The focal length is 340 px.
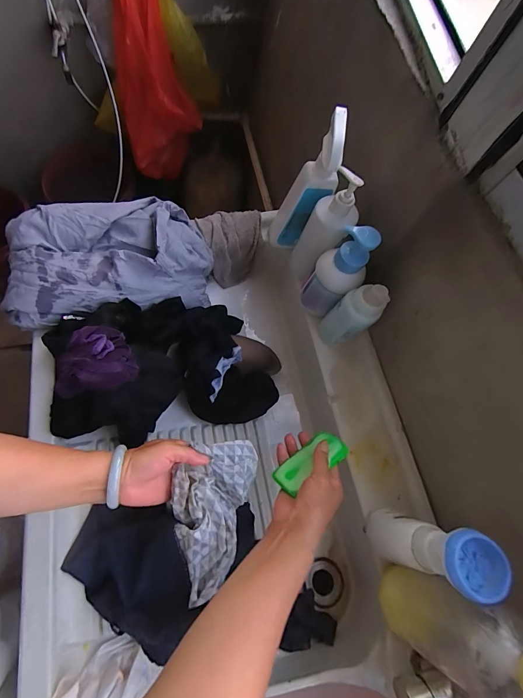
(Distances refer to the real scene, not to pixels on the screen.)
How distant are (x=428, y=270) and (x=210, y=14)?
100.4cm

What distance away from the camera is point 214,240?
2.153 ft

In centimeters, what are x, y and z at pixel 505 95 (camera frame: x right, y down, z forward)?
(23.3, -25.2, 35.4)

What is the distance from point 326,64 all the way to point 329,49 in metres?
0.027

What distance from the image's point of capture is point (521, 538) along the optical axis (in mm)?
447

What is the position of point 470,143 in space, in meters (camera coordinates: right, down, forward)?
(0.224, -0.230, 0.397)

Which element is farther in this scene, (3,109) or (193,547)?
(3,109)

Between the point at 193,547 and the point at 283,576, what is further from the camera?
the point at 193,547

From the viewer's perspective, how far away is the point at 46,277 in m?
0.497

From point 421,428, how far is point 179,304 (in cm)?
42.2

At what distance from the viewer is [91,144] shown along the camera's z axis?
4.083ft

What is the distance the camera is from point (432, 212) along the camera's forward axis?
1.516 ft

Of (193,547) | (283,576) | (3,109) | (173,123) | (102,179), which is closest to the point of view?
(283,576)

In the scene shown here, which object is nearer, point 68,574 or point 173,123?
point 68,574

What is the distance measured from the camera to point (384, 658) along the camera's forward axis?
531 mm

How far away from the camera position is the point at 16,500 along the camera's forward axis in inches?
13.67

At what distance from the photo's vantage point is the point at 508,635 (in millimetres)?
388

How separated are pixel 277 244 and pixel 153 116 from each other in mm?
602

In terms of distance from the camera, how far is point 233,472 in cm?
45.3

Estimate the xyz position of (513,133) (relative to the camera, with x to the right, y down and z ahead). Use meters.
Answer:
(0.240, -0.215, 0.358)

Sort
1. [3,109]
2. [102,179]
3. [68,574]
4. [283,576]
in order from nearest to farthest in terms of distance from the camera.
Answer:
1. [283,576]
2. [68,574]
3. [3,109]
4. [102,179]

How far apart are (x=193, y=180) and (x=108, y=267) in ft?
2.777

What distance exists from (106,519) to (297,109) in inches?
37.80
